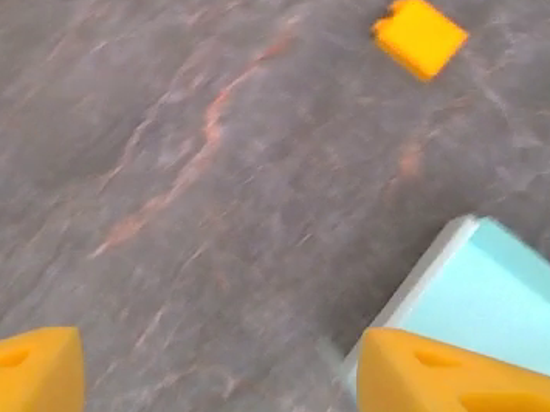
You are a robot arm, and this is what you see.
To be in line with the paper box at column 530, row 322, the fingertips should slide 16.6cm right.
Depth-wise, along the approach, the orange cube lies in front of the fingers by 26.1cm.
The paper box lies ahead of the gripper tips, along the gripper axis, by 17.9cm.
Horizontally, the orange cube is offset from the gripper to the right.
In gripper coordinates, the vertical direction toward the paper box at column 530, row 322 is down.
